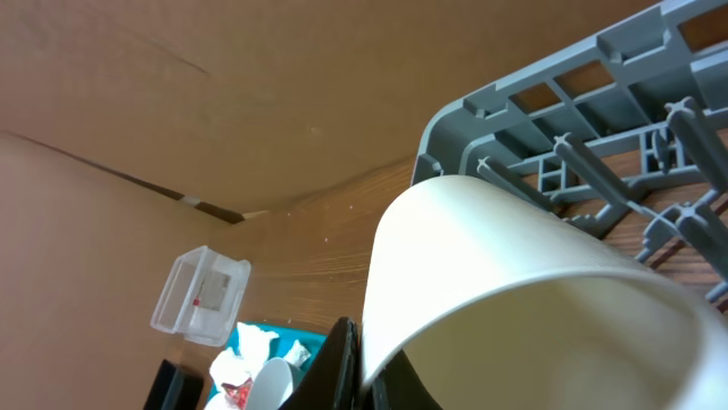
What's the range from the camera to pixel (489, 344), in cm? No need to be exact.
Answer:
Around 12 cm.
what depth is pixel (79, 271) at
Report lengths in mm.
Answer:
Maybe 964 mm.
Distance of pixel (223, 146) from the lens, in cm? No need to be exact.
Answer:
61 cm from the camera.
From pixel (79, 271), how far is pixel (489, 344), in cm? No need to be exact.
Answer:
They're about 116 cm apart.
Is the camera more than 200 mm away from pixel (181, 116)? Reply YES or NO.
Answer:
YES
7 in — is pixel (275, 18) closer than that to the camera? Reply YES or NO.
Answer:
NO
